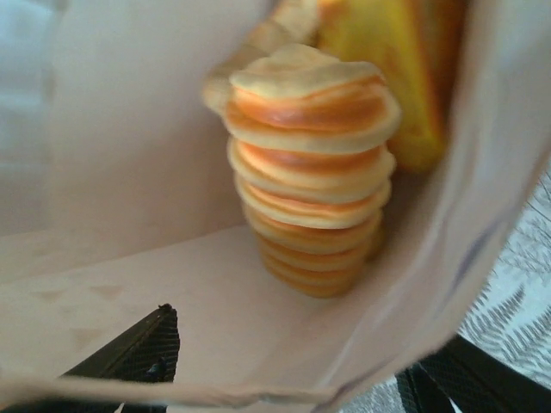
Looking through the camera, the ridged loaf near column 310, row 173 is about 96 mm away.
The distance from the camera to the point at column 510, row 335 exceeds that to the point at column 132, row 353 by 147 mm.
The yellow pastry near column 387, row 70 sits 107 mm from the camera.
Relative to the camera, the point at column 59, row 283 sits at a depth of 170 mm.
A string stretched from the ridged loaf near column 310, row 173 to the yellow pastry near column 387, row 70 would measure 45 mm.
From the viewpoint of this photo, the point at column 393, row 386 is 290 mm away.
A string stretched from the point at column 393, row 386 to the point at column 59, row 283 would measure 271 mm.
